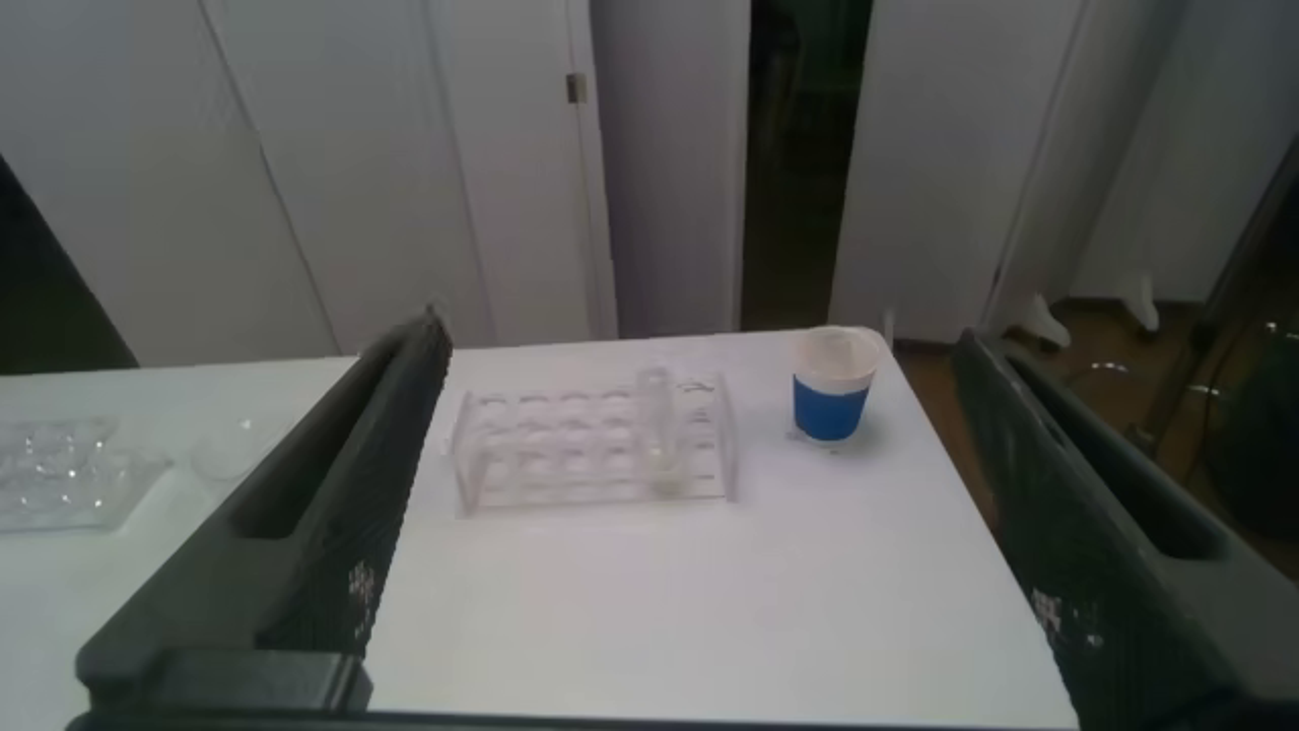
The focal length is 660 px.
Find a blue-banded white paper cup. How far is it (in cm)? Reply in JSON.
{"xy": [841, 352], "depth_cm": 57.5}
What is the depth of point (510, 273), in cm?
143.1
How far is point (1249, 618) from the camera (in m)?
0.068
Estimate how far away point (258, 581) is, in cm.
7.0
